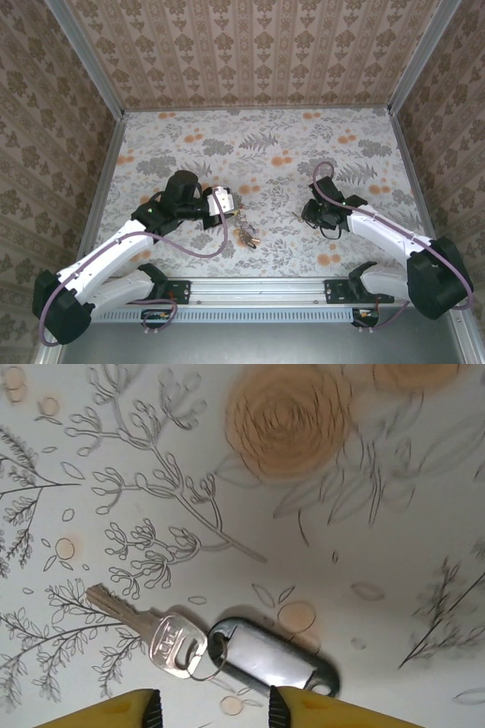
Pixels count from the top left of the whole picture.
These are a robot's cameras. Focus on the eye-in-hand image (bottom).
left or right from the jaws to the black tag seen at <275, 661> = right
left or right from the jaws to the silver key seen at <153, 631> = left
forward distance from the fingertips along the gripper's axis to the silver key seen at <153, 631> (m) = 0.047
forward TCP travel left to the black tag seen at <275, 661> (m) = 0.031
